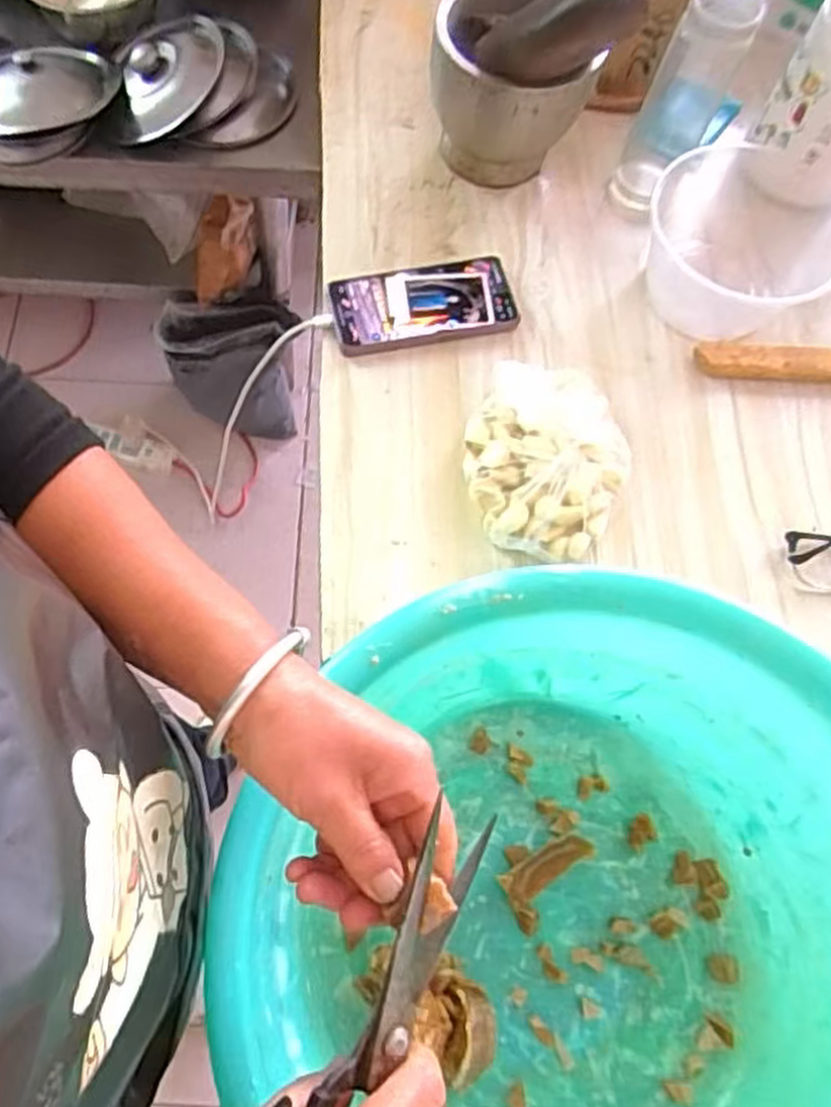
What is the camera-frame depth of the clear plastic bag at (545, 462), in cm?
63.7
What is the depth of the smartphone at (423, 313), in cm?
71.0
